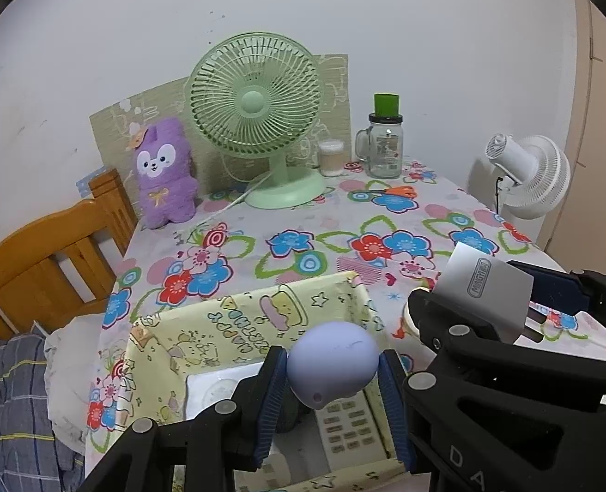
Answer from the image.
Input: camera to the spot at <461, 278> distance pls
(in cm) Leave out the unit.
Output: 11.0
Input: How far are the spot at <360, 303> and the spot at <287, 426> from each other? (in cm) Leave out the unit.
Output: 11.3
Input: The spot at <465, 246> or the spot at <287, 426>: which one is farther away from the camera?
Output: spot at <287, 426>
Input: What's the distance to the spot at <251, 88> from the camera position? (in cm) Leave out the unit.
Output: 36.6
Input: Report the depth value at the spot at <130, 226>. (in cm) Leave out the unit.
Output: 57.7
